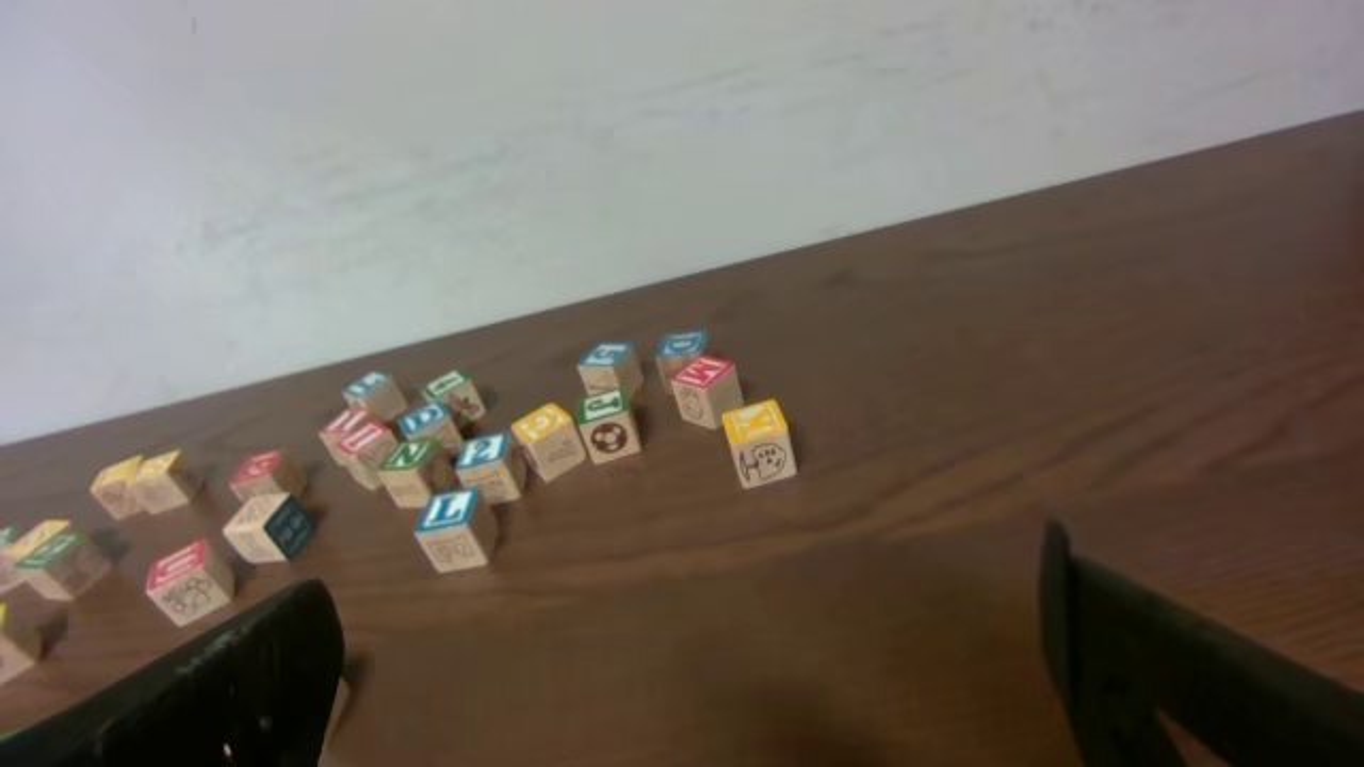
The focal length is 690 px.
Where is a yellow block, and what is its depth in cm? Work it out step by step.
Position in the image: (755, 422)
Opposite edges: (725, 429), (781, 415)
Size in the image = sqrt((781 - 725)^2 + (429 - 415)^2) = 58 px
Actual size: about 3.0 cm
Depth = focal length * actual size / size in the image = 690 * 3.0 / 58 = 35.7 cm
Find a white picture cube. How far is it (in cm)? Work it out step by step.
Position in the image: (457, 529)
Opposite edges: (416, 537), (496, 523)
Size in the image = sqrt((496 - 416)^2 + (537 - 523)^2) = 81 px
Actual size: about 4.1 cm
Depth = focal length * actual size / size in the image = 690 * 4.1 / 81 = 34.9 cm
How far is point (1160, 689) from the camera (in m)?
0.072
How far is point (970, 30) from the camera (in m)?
0.524
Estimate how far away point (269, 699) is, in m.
0.077
